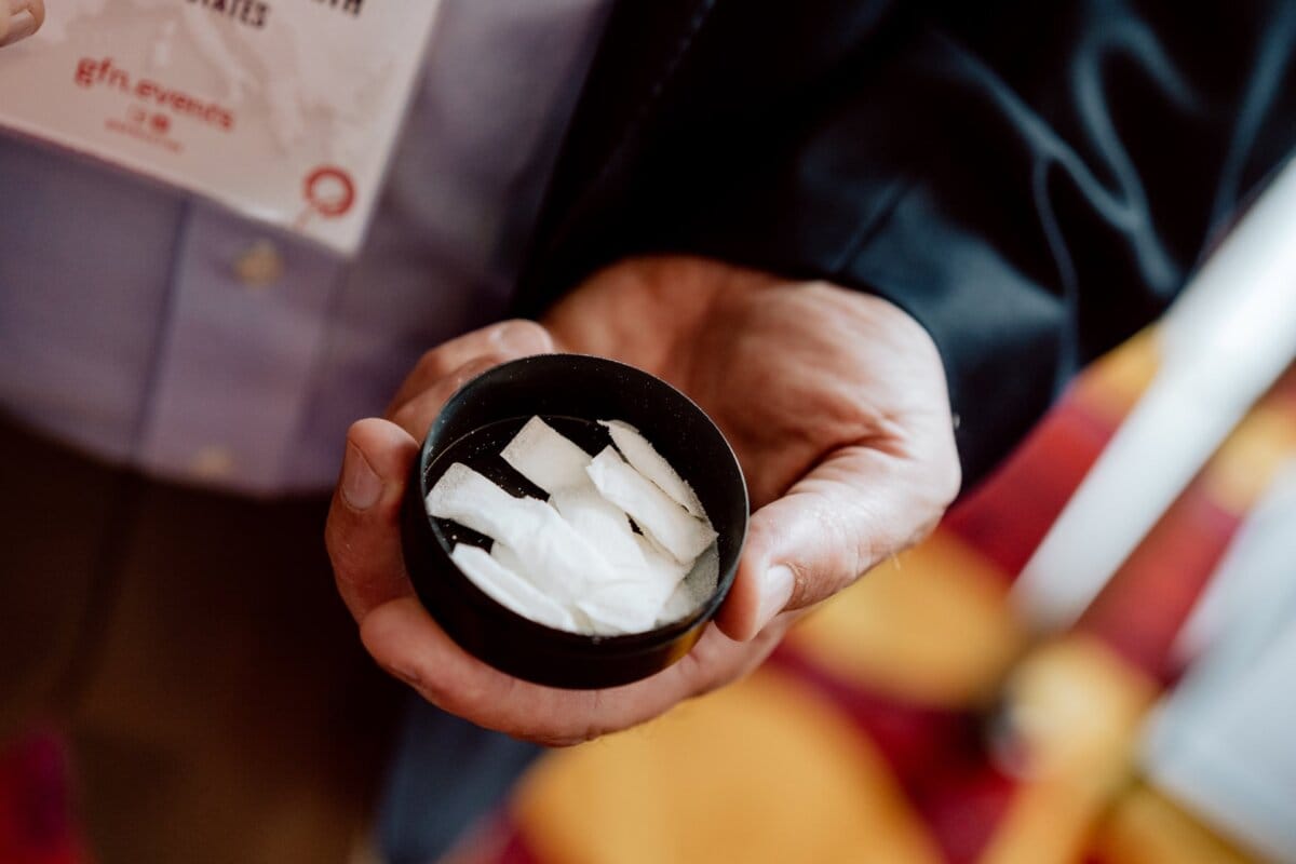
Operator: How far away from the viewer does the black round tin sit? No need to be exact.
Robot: 12 in, roughly.
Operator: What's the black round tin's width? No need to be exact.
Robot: It measures about 3 in.
